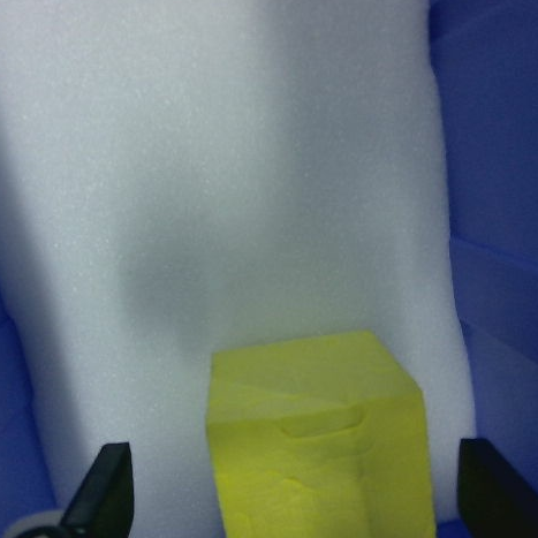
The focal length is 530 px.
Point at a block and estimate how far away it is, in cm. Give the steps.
Location: (316, 445)
Edges: (210, 451), (426, 432)
Span in the image = √((426 - 210)² + (451 - 432)²) = 217 px
Physical span ≈ 6.3 cm
Distance from the camera = focal length · physical span / span in the image = 530 · 6.3 / 217 = 15.4 cm
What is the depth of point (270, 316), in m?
0.217
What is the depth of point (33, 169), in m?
0.202
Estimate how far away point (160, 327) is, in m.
0.216
